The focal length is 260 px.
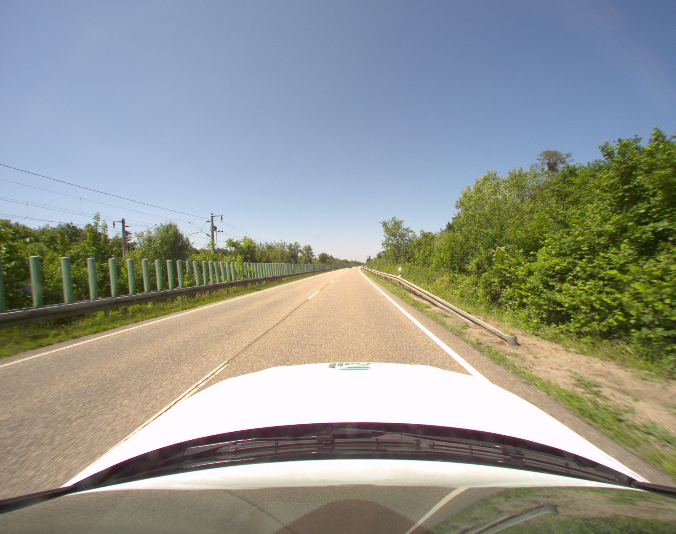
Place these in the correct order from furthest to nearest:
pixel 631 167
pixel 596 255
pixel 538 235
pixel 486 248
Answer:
pixel 486 248 → pixel 538 235 → pixel 596 255 → pixel 631 167

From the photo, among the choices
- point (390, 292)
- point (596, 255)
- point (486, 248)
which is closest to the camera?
point (596, 255)

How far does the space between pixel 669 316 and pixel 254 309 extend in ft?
32.9

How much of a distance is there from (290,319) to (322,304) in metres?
2.99

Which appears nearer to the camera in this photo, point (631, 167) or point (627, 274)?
point (627, 274)

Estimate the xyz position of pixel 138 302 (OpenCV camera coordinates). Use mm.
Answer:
(-6714, 1183, 9035)

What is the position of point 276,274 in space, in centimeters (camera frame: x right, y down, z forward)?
(-616, 68, 2649)

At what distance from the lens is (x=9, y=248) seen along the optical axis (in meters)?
8.44

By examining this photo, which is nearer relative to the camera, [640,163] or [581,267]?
[640,163]

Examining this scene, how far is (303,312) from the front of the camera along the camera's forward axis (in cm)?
867

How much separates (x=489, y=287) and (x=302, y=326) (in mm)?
9110

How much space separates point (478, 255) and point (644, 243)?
7.53 m

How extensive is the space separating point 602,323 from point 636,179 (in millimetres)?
3156

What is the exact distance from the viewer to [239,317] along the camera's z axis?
317 inches

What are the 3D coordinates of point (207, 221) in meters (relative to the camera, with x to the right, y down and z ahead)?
(-18.28, -6.30, 37.11)

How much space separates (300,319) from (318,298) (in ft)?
16.0

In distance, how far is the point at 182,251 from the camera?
16.7 meters

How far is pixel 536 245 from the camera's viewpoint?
9239 millimetres

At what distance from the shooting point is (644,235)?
5.04 meters

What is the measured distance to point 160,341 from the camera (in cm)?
572

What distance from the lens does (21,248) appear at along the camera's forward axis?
8844mm

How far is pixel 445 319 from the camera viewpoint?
7.36 meters
